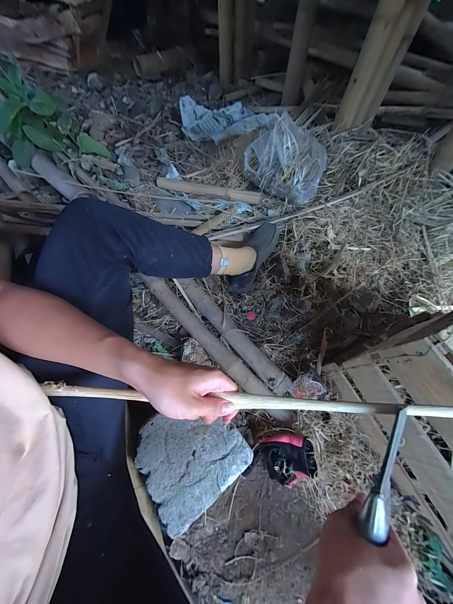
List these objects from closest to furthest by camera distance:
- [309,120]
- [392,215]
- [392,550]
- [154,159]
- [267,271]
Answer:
[392,550], [267,271], [392,215], [154,159], [309,120]

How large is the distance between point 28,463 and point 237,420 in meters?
0.401

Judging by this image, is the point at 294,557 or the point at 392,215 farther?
the point at 392,215

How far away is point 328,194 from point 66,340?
3.138 ft

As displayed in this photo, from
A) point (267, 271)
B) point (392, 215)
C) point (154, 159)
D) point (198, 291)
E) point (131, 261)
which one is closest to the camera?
point (131, 261)

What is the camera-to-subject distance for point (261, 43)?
1263mm

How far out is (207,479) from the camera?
387mm

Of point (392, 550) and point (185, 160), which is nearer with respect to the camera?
point (392, 550)

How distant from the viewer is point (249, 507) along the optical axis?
1.459ft

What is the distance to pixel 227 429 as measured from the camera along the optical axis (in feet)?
1.392

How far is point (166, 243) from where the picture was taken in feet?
1.534

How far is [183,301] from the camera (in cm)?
62.8

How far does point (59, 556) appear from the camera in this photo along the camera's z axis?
8.51 inches

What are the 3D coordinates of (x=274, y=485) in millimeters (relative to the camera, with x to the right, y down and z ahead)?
(109, 421, 462)

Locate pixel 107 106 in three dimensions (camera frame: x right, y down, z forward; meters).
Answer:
(-0.670, -1.100, 1.135)

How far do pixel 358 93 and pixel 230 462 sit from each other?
1.347m

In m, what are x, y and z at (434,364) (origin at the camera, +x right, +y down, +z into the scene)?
(0.276, 0.082, 0.267)

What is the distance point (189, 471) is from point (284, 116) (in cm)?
100.7

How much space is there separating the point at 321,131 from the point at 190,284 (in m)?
1.038

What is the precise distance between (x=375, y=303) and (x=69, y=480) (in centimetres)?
80.2

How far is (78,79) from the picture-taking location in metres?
1.245

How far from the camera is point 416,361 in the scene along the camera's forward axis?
11.38 inches

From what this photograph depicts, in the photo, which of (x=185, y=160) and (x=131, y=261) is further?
(x=185, y=160)
